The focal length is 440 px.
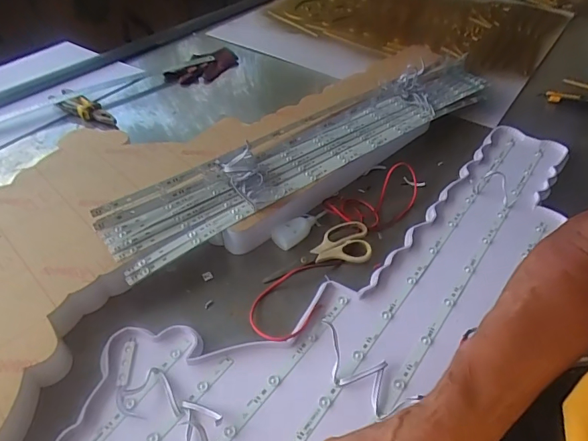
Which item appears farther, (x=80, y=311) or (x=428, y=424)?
(x=80, y=311)

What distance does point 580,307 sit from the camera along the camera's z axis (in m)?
0.346

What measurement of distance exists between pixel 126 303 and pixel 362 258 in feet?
1.187

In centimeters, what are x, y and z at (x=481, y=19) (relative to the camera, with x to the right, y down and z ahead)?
(66.3, -70.8, 153.5)

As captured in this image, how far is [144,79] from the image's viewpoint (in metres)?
1.088

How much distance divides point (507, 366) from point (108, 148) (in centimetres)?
74.6

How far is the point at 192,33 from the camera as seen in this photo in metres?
1.307

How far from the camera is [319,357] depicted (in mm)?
570

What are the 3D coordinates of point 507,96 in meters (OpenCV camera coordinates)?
(0.541, -0.313, 1.101)

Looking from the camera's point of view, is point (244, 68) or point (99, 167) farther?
point (244, 68)

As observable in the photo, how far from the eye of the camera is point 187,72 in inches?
45.00

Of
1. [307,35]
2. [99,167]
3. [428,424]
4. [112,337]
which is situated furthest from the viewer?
[307,35]

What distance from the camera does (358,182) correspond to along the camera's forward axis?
0.841 meters

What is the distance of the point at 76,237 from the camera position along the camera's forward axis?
0.654 metres

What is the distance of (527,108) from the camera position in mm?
1075

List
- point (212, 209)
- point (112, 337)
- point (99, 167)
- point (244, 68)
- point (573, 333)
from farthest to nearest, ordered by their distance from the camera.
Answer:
point (244, 68)
point (99, 167)
point (212, 209)
point (112, 337)
point (573, 333)

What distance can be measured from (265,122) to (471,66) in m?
0.718

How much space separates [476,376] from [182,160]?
643 millimetres

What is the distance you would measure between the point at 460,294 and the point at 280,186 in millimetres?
334

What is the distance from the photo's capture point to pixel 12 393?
1.595ft

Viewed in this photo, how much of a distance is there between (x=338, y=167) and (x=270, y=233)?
183 millimetres

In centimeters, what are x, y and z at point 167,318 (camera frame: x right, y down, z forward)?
(-17.8, 13.8, 61.1)

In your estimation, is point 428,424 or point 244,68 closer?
point 428,424
